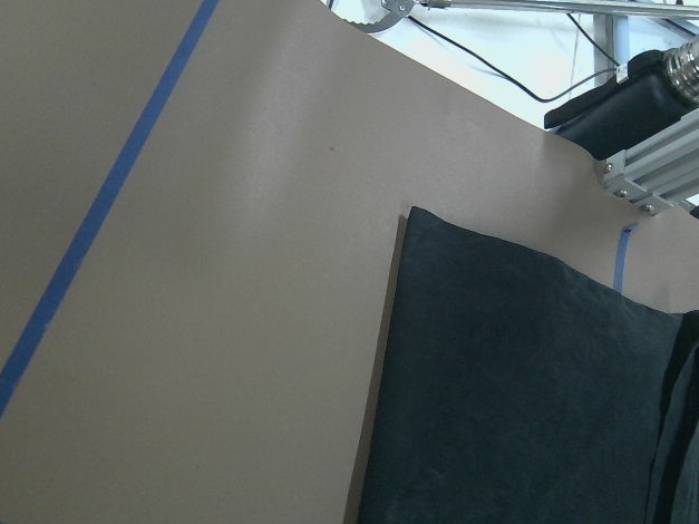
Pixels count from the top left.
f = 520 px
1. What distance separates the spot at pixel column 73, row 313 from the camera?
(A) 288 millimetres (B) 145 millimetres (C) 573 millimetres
A
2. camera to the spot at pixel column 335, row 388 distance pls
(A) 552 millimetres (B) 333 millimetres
B
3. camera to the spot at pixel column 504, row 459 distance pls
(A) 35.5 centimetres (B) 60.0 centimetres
A
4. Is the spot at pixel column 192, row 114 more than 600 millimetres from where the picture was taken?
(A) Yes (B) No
B
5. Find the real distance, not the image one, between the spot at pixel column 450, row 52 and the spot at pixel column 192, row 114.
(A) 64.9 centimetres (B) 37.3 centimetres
B
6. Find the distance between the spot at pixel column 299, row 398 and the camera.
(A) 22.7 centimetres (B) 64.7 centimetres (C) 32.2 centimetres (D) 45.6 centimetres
C
